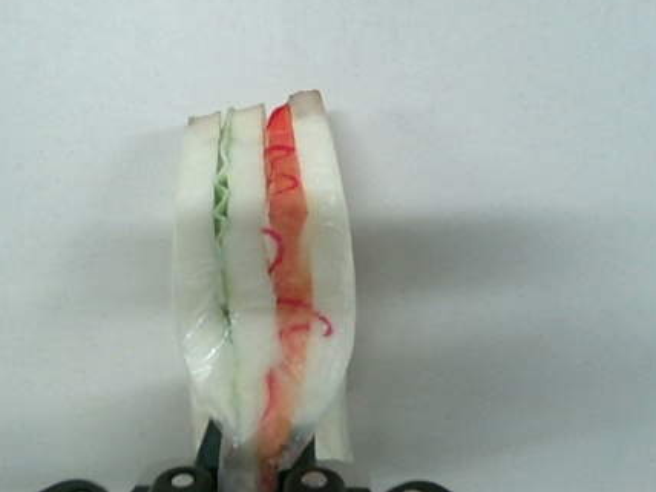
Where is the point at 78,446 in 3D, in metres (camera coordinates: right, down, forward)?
(-0.103, 0.083, 0.242)

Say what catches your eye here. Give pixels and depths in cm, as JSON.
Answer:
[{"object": "tray", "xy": [551, 98], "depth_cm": 23.9}, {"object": "sandwich", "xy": [259, 284], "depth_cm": 13.6}]

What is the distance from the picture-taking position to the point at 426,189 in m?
0.24

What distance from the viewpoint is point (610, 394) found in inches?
10.56

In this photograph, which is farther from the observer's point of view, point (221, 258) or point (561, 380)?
point (561, 380)

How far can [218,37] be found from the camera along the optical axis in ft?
0.72

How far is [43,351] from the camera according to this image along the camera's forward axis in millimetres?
233

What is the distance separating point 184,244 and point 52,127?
110 mm

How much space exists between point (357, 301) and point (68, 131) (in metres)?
0.13

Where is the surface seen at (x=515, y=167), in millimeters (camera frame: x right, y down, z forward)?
(76, -32, 242)

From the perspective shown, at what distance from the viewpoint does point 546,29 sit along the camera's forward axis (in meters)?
0.23

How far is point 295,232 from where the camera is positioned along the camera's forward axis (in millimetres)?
140

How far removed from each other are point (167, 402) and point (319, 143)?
0.462ft

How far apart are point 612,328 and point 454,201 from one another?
93 mm

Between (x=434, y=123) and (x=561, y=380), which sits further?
(x=561, y=380)

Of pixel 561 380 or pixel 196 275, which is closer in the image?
pixel 196 275

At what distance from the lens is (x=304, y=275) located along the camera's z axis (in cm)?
13.7

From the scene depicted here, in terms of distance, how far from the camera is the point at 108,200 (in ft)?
0.74
